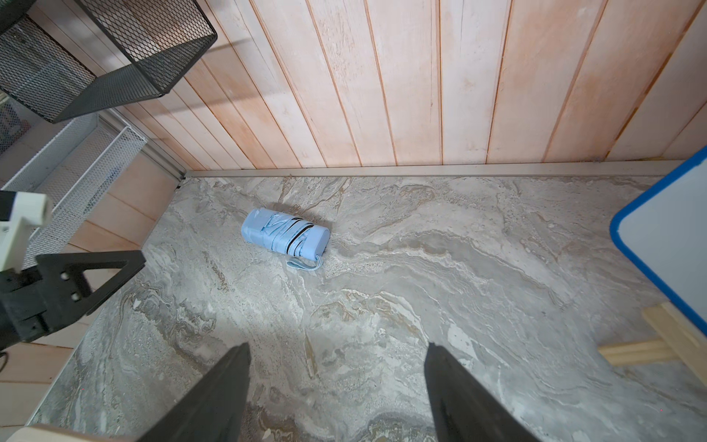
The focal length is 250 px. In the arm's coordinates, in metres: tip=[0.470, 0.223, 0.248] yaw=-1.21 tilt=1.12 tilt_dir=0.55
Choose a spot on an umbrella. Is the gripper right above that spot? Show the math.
Umbrella: pixel (285, 237)
Where the gripper would land: (417, 391)
Error right in the picture: about -0.172 m
Error up in the picture: about 0.198 m
Picture right, in the arm's axes = (cos(yaw), sin(yaw)) = (cos(-1.21), sin(-1.21)) = (0.353, -0.936)
Picture up, in the arm's axes = (-sin(yaw), cos(yaw)) = (0.936, 0.353)
Move = error right * picture right + error up * picture up = -0.172 * (0.353, -0.936) + 0.198 * (0.936, 0.353) = (0.125, 0.231) m
Goal = tip + move = (0.470, 0.223) + (0.125, 0.231) = (0.595, 0.454) m
Distance to move = sqrt(0.125^2 + 0.231^2) = 0.263 m
Lined up (within 0.02 m)? 0.263 >= 0.02, so no
